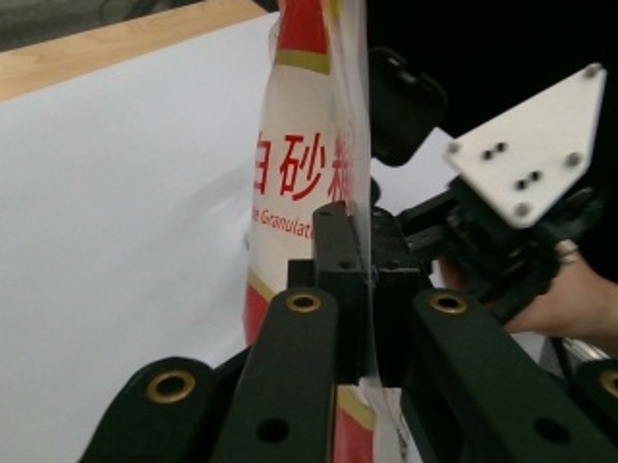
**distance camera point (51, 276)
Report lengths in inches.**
11.0 inches

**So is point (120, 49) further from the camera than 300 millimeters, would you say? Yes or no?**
yes

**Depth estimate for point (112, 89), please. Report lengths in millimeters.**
398 millimeters

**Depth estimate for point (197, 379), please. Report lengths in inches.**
2.4 inches

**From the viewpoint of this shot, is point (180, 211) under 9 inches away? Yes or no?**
no

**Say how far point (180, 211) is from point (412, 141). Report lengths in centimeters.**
19.3 centimeters

